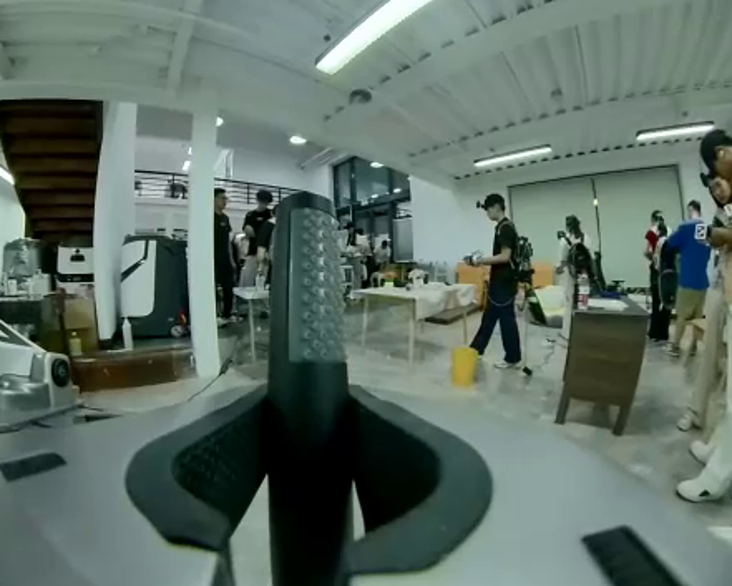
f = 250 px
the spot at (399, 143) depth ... 3.662 m
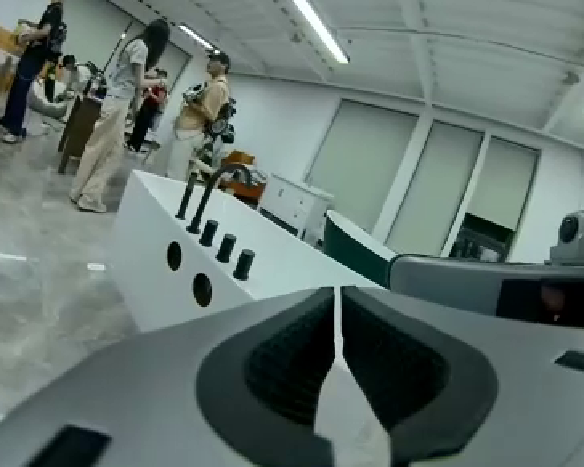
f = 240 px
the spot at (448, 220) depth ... 2.957 m
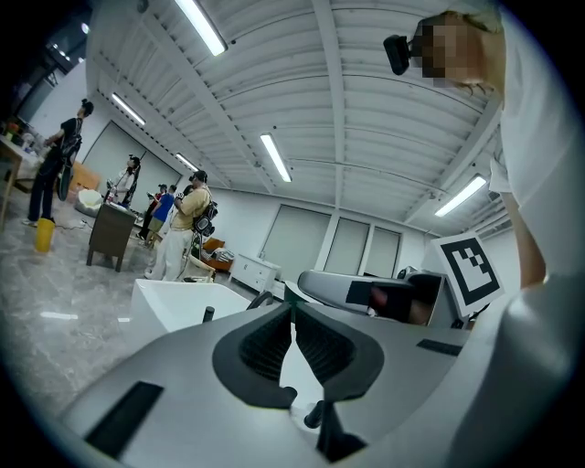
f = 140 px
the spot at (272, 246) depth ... 3.788 m
